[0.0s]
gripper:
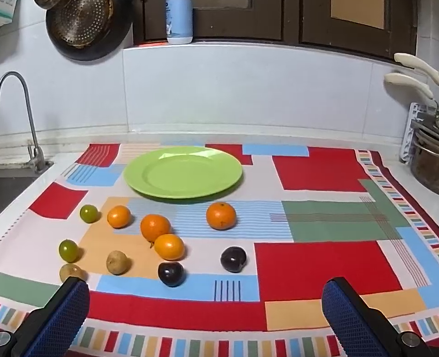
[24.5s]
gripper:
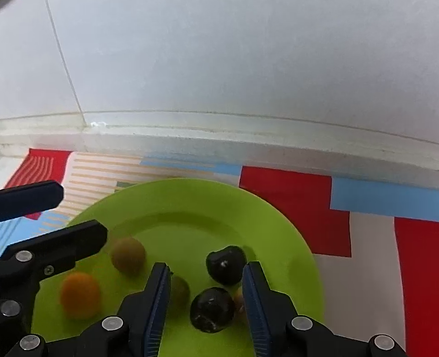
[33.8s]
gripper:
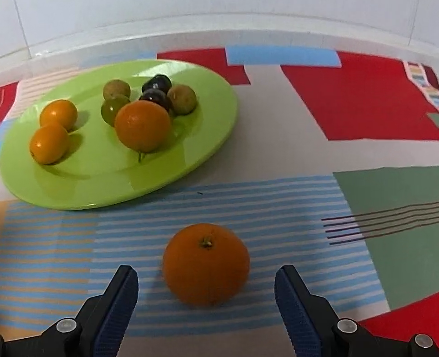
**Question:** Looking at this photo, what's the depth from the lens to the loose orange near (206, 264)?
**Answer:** roughly 11.8 centimetres

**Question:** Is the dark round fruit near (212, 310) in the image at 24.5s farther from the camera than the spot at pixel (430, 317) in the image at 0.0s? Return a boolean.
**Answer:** false

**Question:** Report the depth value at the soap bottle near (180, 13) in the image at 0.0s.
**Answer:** roughly 54.4 centimetres

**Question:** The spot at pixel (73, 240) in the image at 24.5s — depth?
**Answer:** roughly 11.6 centimetres

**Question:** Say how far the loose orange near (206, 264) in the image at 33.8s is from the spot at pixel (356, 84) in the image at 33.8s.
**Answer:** roughly 30.2 centimetres

